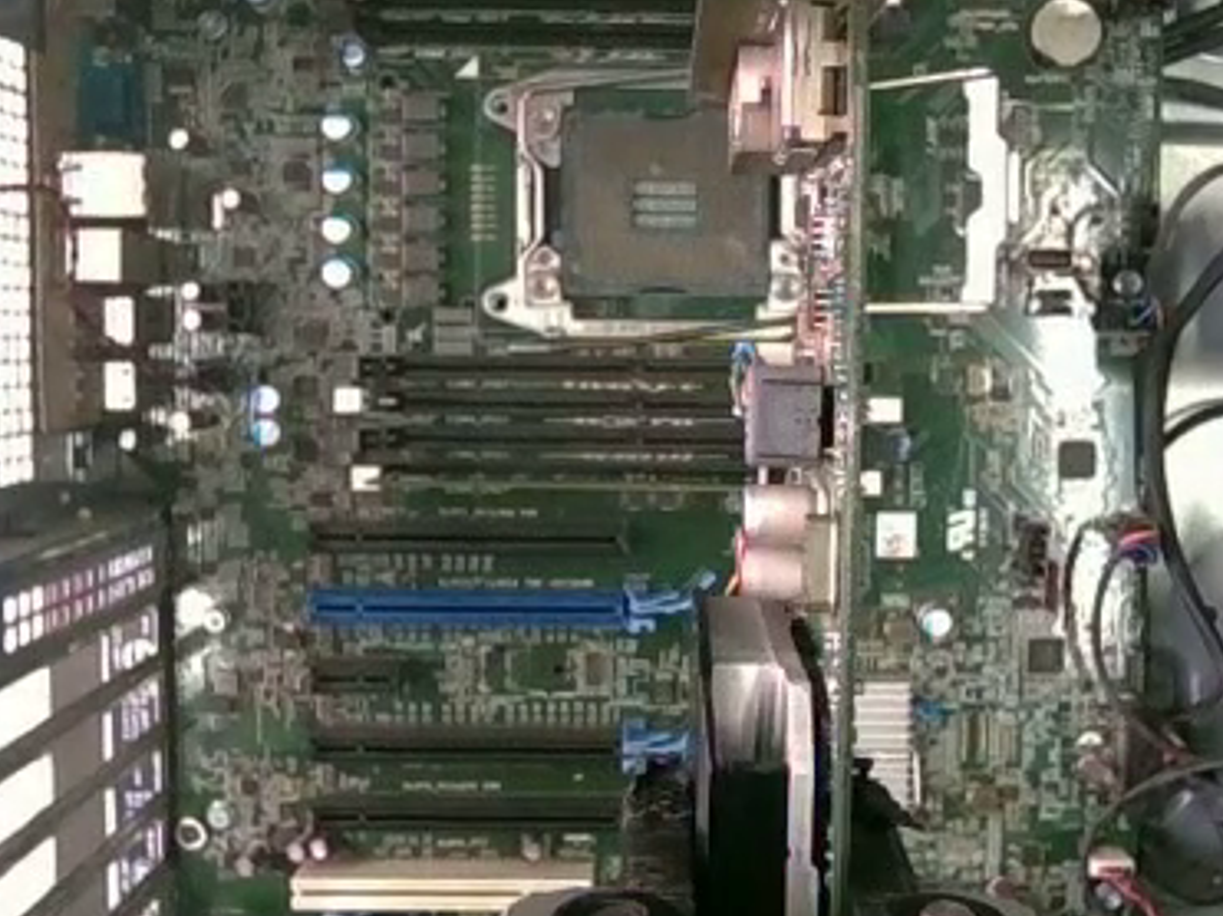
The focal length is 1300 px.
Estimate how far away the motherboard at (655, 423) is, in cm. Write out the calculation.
Real size ≈ 29.2 cm
Endpoints: (102, 432), (1127, 417)
Size in pixels = √((1127 - 102)² + (432 - 417)²) = 1025 px
Distance from the camera = focal length · real size / size in pixels = 1300 · 29.2 / 1025 = 37.0 cm
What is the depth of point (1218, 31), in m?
0.38
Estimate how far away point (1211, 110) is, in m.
0.39
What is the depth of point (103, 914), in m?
0.33
